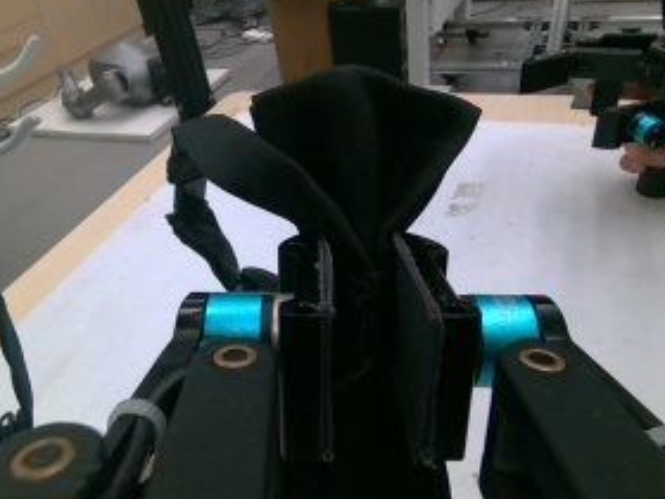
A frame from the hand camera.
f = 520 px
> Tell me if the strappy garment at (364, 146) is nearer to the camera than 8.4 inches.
Yes.
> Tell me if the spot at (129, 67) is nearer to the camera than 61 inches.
No.
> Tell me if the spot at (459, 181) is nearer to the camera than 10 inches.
No.
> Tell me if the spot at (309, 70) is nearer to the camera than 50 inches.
No.
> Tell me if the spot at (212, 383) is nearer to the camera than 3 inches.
Yes.
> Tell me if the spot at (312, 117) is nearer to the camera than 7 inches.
Yes.
